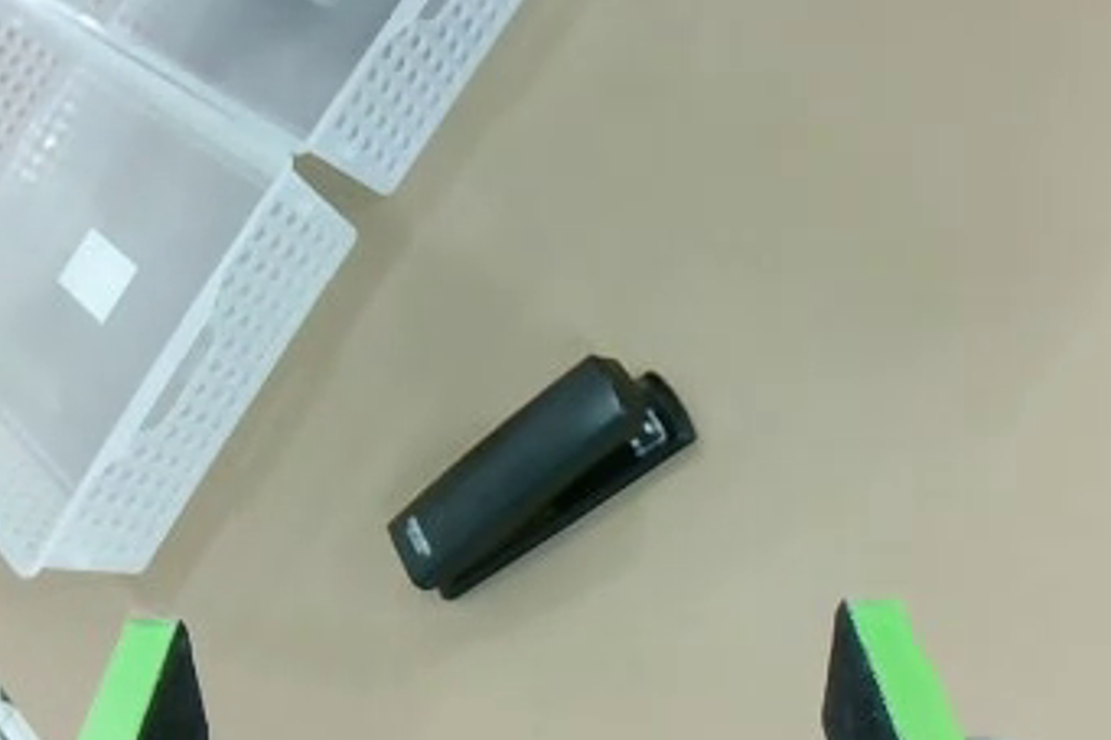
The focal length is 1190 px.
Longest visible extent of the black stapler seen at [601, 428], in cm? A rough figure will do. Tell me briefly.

End to end, the black stapler seen at [601, 428] spans about 12 cm.

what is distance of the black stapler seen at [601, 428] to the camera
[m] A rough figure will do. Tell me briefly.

The camera sees the black stapler seen at [601, 428] at a depth of 0.42 m.

